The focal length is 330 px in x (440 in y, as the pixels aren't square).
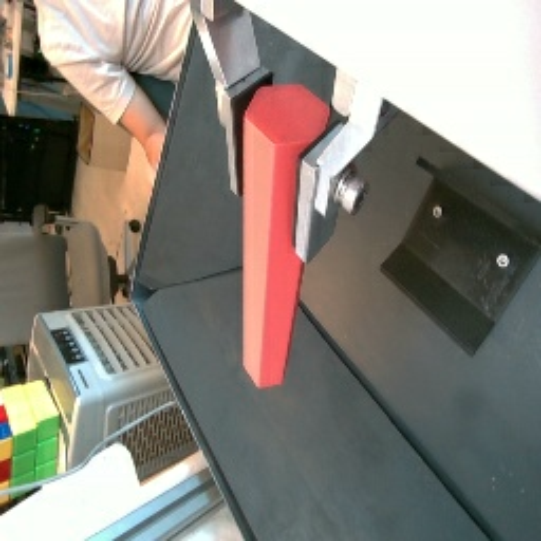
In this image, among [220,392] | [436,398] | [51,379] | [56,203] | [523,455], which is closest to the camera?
[523,455]

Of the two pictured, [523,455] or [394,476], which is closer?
[523,455]

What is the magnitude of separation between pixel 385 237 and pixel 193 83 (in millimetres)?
315

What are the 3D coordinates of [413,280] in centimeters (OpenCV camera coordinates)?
(17.3, 0.8, 38.2)

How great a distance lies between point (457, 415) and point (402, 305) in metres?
0.111

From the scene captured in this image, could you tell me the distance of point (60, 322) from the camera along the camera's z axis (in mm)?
1192

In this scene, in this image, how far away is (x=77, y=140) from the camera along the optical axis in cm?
314.1

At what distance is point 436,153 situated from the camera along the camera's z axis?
38.5cm

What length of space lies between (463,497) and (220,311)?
37.3 centimetres

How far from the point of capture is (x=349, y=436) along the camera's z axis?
421 millimetres

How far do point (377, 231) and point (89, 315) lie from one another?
1195mm

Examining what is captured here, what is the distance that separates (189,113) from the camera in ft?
1.604

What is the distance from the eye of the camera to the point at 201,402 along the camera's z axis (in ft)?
1.581

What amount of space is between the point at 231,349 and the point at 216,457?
118mm

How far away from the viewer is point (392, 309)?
0.426 meters

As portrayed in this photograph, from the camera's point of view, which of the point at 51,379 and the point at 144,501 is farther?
the point at 51,379

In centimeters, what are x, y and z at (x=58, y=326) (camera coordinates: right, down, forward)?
(-73.8, 15.1, 116.9)

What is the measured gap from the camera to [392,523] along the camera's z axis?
0.373m

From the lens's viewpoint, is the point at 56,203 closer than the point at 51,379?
No

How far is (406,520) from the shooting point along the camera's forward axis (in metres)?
0.371

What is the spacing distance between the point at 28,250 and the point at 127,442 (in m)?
1.400

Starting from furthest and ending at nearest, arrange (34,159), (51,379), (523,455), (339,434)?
(34,159)
(51,379)
(339,434)
(523,455)

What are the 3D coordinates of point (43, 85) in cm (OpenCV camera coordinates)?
(-177.4, -111.3, 262.0)
